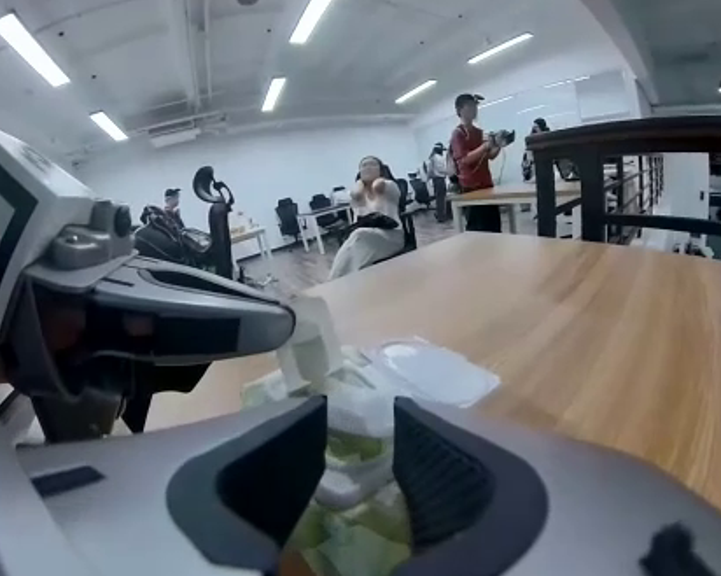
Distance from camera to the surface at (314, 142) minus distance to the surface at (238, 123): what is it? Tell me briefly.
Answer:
Depth difference is 0.86 meters.
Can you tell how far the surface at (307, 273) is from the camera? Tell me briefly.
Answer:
It's 3.87 meters away.
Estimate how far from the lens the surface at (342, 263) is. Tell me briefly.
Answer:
Somewhere near 1.62 meters.
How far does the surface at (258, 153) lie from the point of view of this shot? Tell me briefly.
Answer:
It's roughly 5.35 meters from the lens.
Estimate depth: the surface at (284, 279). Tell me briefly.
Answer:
I'd estimate 3.92 meters.
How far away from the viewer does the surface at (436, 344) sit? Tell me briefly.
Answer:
Looks like 0.29 meters.
